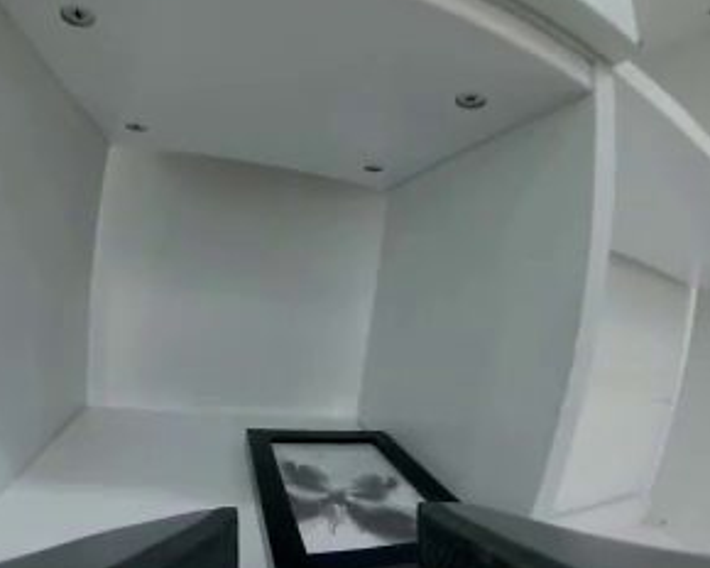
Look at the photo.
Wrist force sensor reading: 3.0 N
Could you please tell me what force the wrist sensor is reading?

The wrist force sensor is reading 3.0 N.

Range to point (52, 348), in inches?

7.7

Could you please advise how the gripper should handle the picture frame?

Please grip it gently by its border and avoid pressing on the picture in the middle.

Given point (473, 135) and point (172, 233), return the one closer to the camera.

point (473, 135)

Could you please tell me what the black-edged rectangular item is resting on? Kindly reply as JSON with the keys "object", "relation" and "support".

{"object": "black picture frame", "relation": "on", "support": "white shelf"}

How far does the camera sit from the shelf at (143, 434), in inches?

9.4

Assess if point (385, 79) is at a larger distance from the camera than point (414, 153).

No.

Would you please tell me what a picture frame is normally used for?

It is normally used for displaying and protecting a picture or photograph.

